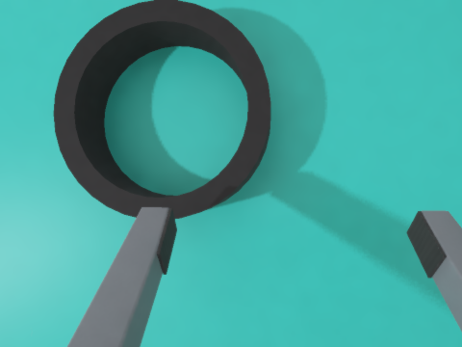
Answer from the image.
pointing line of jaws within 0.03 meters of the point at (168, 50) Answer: no
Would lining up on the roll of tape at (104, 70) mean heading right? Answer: no
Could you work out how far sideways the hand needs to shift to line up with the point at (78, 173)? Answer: 0.090 meters to the left
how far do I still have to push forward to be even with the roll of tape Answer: approx. 0.069 meters
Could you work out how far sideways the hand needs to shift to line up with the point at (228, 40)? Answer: 0.025 meters to the left
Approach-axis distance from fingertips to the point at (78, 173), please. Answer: approx. 0.027 meters
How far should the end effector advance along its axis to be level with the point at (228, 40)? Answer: approx. 0.063 meters
